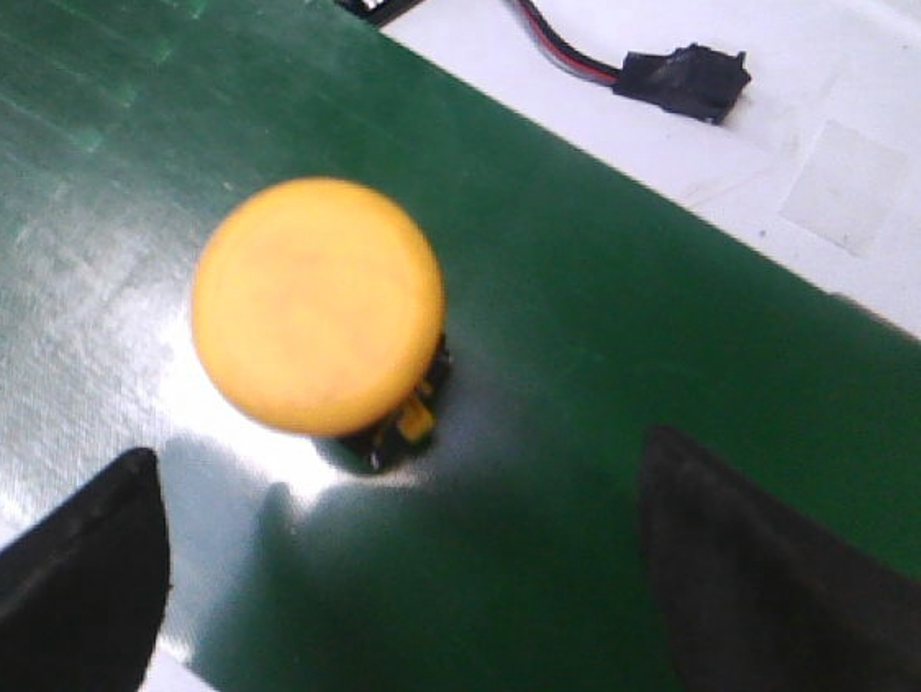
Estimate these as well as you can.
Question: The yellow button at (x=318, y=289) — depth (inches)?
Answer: 4.9 in

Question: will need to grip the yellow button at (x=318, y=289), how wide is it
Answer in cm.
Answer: 4.1 cm

